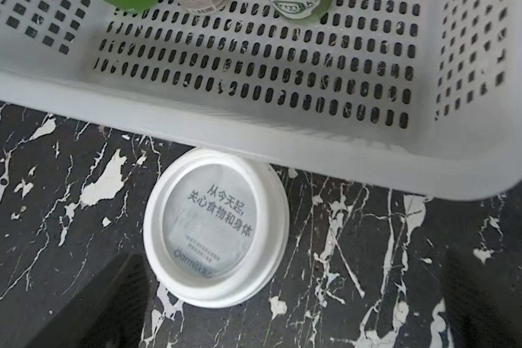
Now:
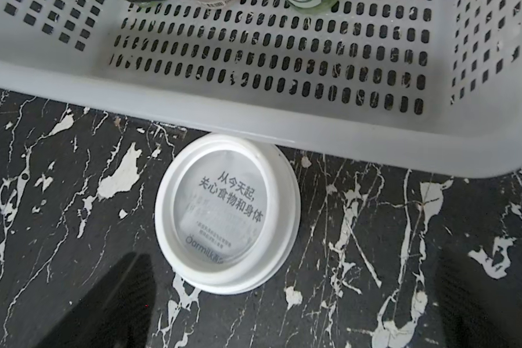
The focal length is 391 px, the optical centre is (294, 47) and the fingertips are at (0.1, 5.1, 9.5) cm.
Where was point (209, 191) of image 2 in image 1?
[198, 204]
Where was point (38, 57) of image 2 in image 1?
[19, 61]
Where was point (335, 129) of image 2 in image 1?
[324, 149]
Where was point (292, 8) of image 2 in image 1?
[282, 18]
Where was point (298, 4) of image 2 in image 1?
[288, 15]
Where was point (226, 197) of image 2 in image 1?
[215, 211]
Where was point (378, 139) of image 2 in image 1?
[366, 159]
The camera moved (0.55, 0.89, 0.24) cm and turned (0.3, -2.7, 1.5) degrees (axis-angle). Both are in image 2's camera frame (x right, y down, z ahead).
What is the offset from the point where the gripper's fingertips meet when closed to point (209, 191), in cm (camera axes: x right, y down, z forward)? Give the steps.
In image 1: (198, 204)
Lens distortion: small
Corrected for the turn = (198, 204) rotated by (-0.3, 2.7, -1.5) degrees = (221, 207)
Parallax in y = 207 - 191 = 16 px
Pixels from centre = 207 - 47 = 160 px
Depth = (focal length × move down - pixels from centre × move ahead) / parallax = (391 × 0.89 - 160 × 0.24) / 16 = (347.99 - 38.4) / 16 = 309.59 / 16 = 19.3 cm
Right of the camera ≈ -4.2 cm
Down from the camera ≈ 6.6 cm
Offset = (right, down, depth) - fingertips = (-4.2, 6.6, 19.3) - (0.1, 5.1, 9.5) = (-4.3, 1.5, 9.8) cm
Would the fingertips close on that exact spot? no
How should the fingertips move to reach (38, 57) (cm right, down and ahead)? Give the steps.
In image 1: (19, 61)
Lens distortion: small
Corrected for the turn = (19, 61) rotated by (-0.3, 2.7, -1.5) degrees = (46, 69)
Parallax in y = 69 - 57 = 12 px
Pixels from centre = 69 - 47 = 22 px
Depth = (focal length × move down - pixels from centre × move ahead) / parallax = (391 × 0.89 - 22 × 0.24) / 12 = (347.99 - 5.28) / 12 = 342.71 / 12 = 28.6 cm
Right of the camera ≈ -18.8 cm
Down from the camera ≈ 0.6 cm
Offset = (right, down, depth) - fingertips = (-18.8, 0.6, 28.6) - (0.1, 5.1, 9.5) = (-18.9, -4.5, 19.1) cm
Would the fingertips close on that exact spot? no
